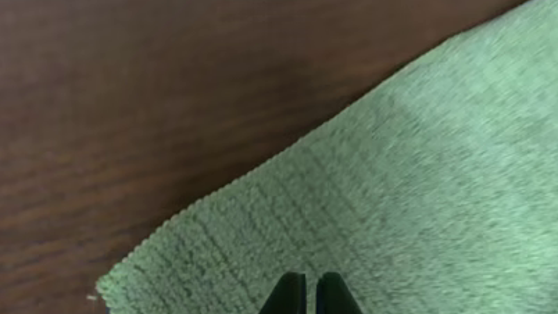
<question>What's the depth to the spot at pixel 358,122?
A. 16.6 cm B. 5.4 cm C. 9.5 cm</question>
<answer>A.</answer>
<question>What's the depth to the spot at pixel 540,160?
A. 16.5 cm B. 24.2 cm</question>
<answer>A.</answer>
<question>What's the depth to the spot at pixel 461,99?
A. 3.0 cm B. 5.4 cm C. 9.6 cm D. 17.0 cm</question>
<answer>D.</answer>
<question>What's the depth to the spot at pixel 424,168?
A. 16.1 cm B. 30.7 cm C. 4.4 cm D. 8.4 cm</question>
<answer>A.</answer>
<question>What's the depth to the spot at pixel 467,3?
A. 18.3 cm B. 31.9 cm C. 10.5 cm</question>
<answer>A.</answer>
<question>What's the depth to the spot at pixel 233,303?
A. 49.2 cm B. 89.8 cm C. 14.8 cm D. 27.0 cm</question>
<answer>C.</answer>
